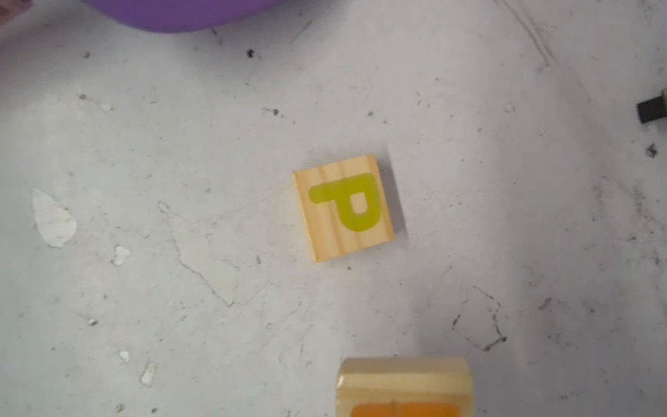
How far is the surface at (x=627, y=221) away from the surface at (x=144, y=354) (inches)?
Roughly 7.9 in in a straight line.
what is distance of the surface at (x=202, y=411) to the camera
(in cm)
Roughly 14.7 cm from the viewpoint.
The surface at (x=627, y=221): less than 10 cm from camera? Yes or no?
no
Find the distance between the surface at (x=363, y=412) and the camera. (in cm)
It's roughly 8.1 cm from the lens.
